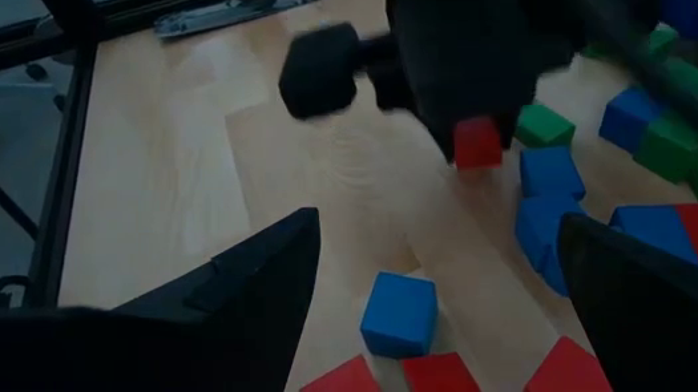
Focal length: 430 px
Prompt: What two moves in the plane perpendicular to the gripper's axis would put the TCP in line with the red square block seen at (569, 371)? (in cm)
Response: right: 6; down: 9

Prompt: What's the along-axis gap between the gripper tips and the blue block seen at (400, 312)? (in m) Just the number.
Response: 0.06

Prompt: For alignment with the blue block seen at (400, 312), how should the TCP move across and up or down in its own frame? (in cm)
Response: left: 1; down: 8

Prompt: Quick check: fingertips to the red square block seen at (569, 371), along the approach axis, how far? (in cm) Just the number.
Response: 4

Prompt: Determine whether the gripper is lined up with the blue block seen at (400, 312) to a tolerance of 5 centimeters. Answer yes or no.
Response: no

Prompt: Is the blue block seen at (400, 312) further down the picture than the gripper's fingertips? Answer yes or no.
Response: yes

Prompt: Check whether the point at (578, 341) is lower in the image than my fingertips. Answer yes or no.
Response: yes

